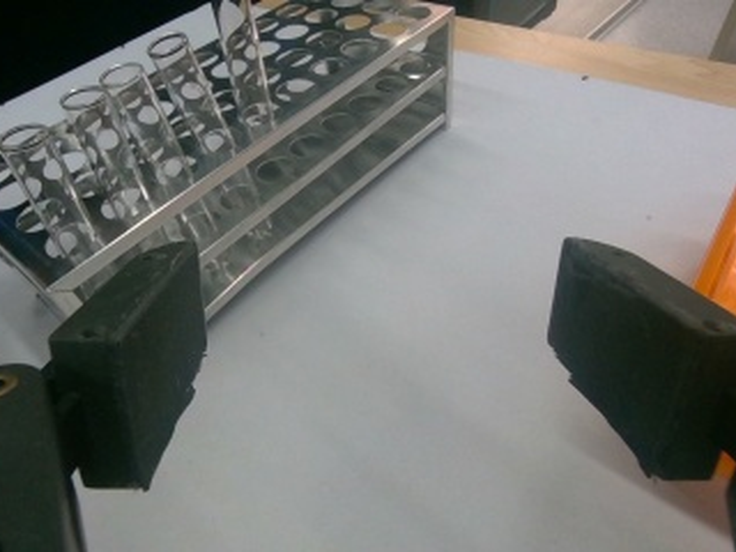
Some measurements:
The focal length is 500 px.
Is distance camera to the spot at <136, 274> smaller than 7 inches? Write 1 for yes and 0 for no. 1
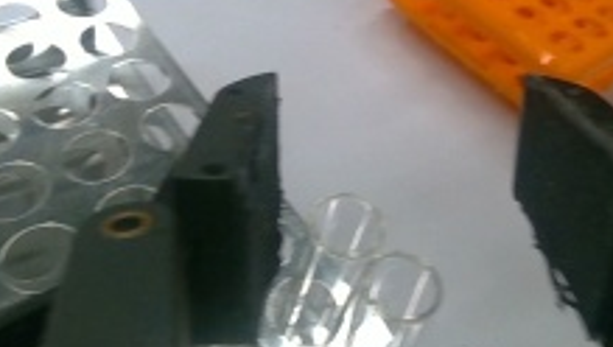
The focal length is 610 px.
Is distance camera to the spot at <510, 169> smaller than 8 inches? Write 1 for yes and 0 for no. 0
